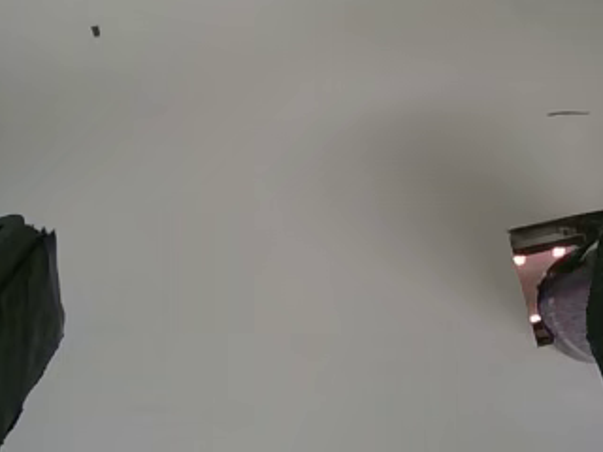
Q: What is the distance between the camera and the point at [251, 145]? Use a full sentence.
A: The point at [251, 145] is at a depth of 38.4 cm.
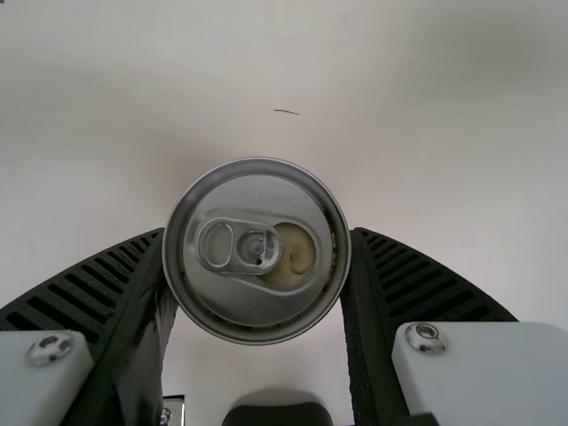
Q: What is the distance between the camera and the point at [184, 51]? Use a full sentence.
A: The point at [184, 51] is at a depth of 31.1 cm.
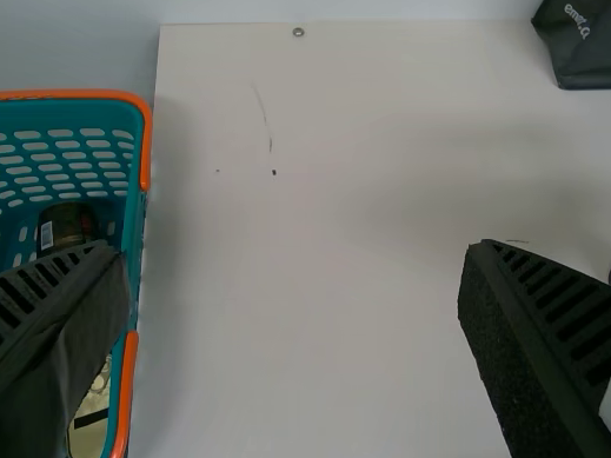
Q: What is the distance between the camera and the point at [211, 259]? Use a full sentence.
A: The point at [211, 259] is at a depth of 43.8 cm.
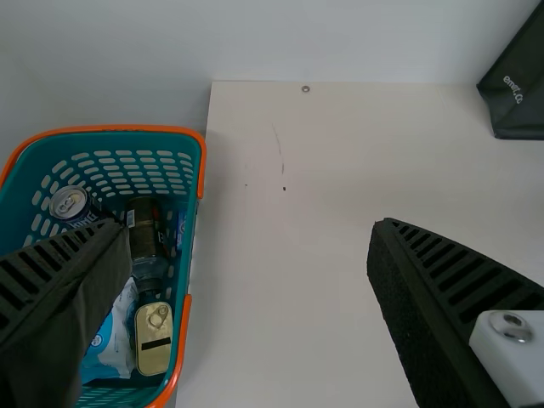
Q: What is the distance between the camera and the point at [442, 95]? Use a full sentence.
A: The point at [442, 95] is at a depth of 59.8 cm.
